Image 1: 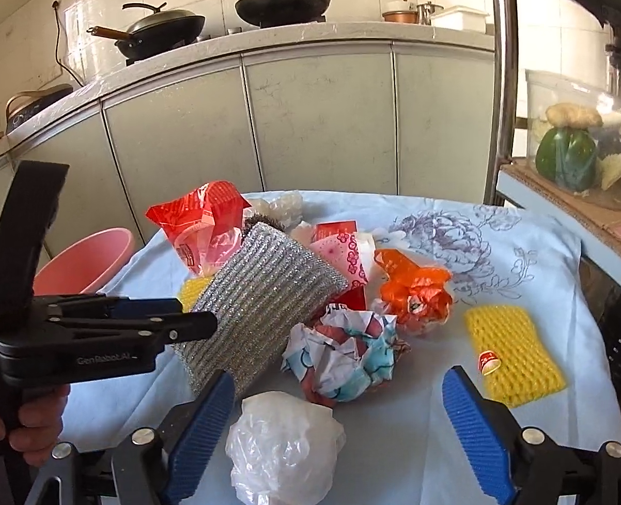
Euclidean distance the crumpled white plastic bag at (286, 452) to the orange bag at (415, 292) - 5.0 inches
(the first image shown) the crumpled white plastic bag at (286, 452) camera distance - 4.6 inches
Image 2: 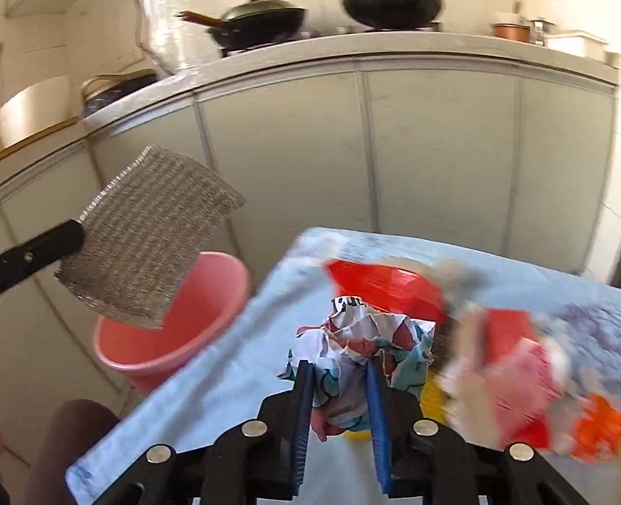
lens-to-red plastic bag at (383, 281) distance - 9.0 inches
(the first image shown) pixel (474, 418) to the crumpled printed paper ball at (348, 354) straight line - 3.8 inches
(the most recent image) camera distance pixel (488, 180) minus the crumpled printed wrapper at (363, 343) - 23.8 inches
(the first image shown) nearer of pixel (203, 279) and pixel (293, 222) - Pixel (203, 279)
